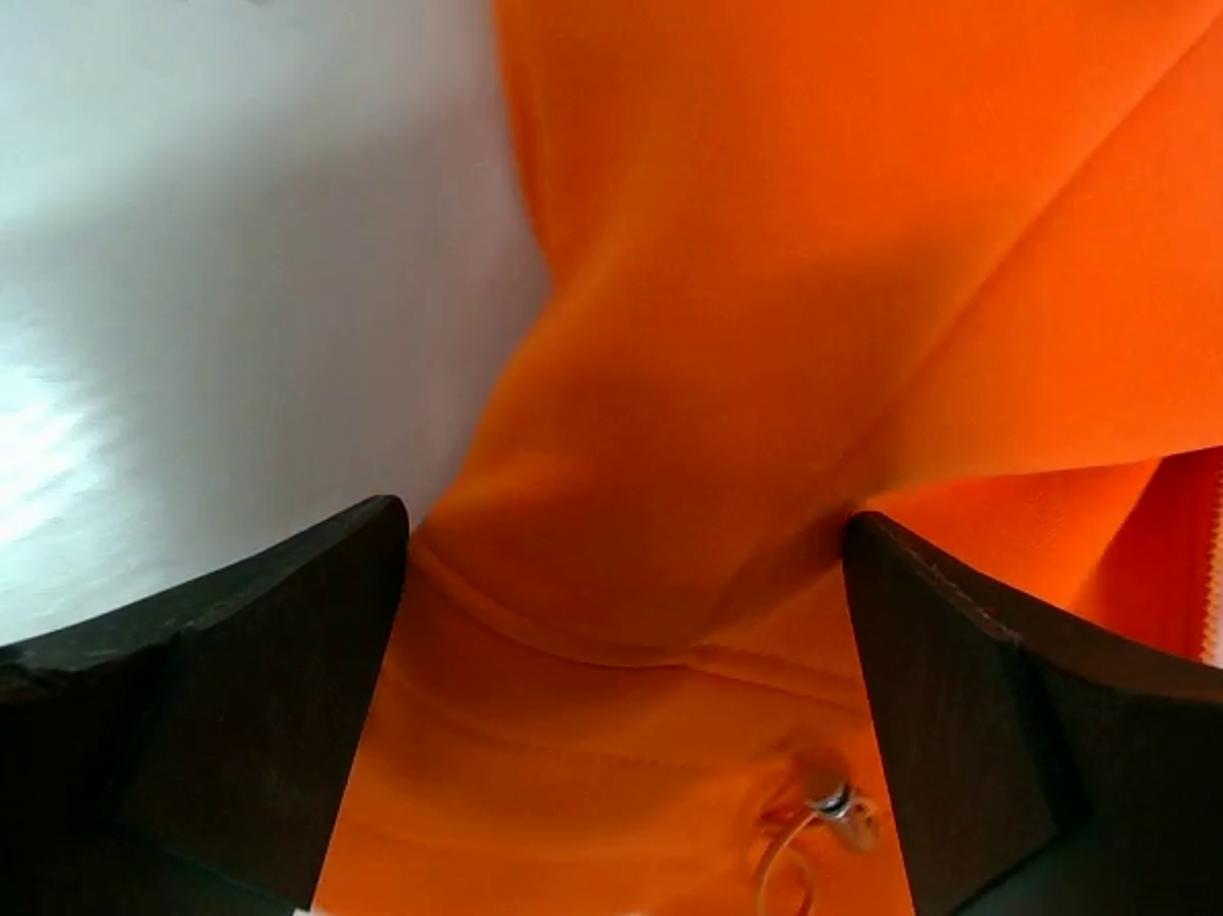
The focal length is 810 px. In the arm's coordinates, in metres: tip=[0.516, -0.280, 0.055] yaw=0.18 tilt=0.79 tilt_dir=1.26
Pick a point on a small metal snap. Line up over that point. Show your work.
Small metal snap: pixel (829, 798)
Where the gripper would land: (621, 522)
Gap right in the image ≈ 0.037 m
Gap up in the image ≈ -0.058 m
Image right, in the arm's axes = (cos(yaw), sin(yaw)) = (cos(0.18), sin(0.18)) = (0.984, 0.179)
Image up, in the arm's axes = (-sin(yaw), cos(yaw)) = (-0.179, 0.984)
Move = gap right × image right + gap up × image up = 0.037 × (0.984, 0.179) + (-0.058) × (-0.179, 0.984) = (0.047, -0.050) m
Target = tip + move = (0.516, -0.280) + (0.047, -0.050) = (0.563, -0.330) m
Distance to move = √(0.047² + (-0.050)²) = 0.069 m
Lined up to begin with (within 0.02 m)? 0.069 ≥ 0.02, so no
